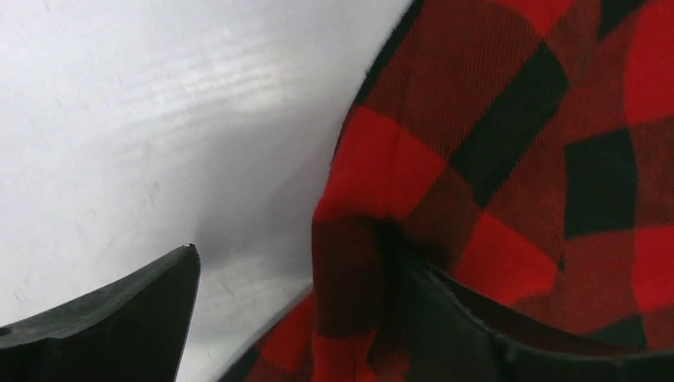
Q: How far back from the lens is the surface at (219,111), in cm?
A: roughly 13.7 cm
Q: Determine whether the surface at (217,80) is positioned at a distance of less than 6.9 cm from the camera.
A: no
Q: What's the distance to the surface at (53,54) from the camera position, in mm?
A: roughly 129 mm
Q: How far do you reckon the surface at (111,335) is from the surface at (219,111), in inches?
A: roughly 3.1 in
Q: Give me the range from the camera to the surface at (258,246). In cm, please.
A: roughly 15.1 cm
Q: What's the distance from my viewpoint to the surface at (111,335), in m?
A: roughly 0.085 m
